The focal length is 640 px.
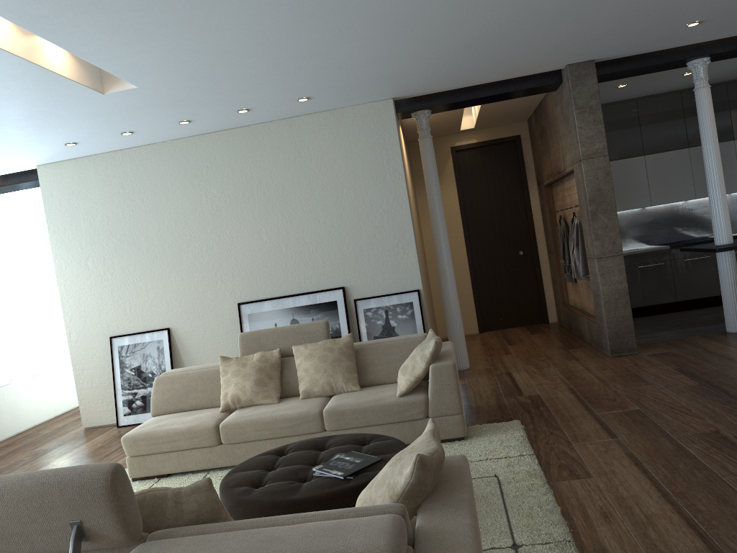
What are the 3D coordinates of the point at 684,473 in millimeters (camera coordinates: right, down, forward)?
(1697, 1056, 3424)

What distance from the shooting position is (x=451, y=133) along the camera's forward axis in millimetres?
9401

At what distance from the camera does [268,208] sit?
22.4 feet

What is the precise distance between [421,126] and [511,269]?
333cm

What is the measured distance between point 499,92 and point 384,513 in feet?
18.9

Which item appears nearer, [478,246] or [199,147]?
[199,147]

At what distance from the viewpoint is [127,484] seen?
1.90 metres

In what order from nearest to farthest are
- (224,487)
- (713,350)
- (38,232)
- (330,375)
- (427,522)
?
(427,522)
(224,487)
(330,375)
(713,350)
(38,232)

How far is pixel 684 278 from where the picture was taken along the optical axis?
856 cm

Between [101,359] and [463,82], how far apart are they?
4.94 meters

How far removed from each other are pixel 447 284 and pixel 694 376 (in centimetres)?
266

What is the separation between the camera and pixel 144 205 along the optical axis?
275 inches

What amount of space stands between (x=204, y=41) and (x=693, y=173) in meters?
7.28

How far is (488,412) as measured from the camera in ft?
17.1

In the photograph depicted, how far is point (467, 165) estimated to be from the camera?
9.53 m

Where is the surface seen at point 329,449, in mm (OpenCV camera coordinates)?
(-225, 994, 3664)

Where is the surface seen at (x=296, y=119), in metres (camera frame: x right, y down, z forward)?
(-0.76, -1.66, 6.75)

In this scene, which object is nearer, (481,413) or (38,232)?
(481,413)

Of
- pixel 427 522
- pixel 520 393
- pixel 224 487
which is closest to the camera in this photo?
pixel 427 522

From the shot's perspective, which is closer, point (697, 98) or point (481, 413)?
point (481, 413)

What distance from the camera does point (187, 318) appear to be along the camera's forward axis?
7.00m

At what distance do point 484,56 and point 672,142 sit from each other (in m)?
4.55

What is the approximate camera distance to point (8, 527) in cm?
188
